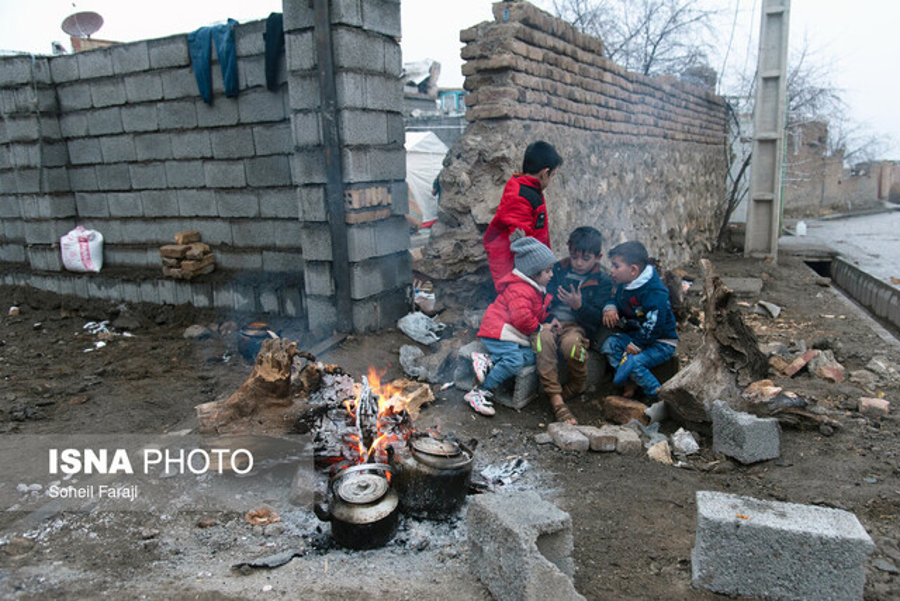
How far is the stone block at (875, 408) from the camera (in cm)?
404.3
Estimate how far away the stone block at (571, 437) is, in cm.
383.2
